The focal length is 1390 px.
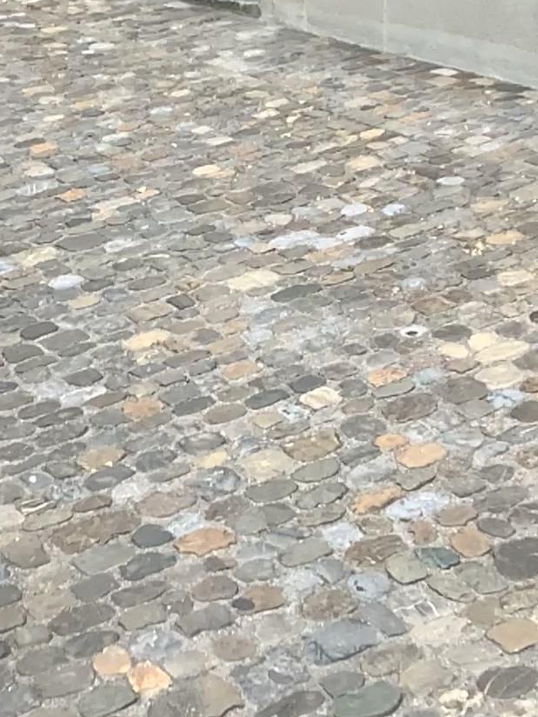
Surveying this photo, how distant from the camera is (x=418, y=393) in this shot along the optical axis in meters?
3.33

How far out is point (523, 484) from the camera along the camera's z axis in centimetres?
294

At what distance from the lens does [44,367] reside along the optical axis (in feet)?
11.5

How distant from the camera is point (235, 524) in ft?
9.33

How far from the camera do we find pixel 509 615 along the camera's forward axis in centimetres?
253

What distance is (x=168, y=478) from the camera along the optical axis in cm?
301

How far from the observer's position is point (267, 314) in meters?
3.76
